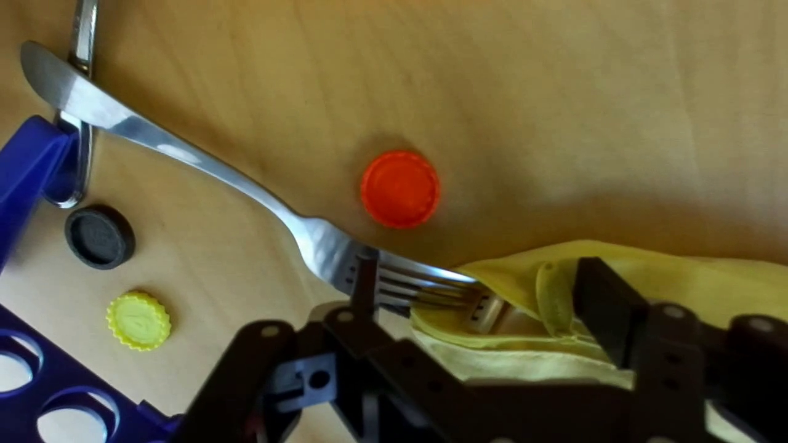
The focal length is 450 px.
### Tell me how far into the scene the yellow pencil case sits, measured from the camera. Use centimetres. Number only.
15.8

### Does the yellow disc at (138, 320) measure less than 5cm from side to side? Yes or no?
yes

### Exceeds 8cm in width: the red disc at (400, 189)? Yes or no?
no

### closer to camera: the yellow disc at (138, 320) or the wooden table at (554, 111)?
wooden table

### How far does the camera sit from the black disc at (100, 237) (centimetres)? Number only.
21.5

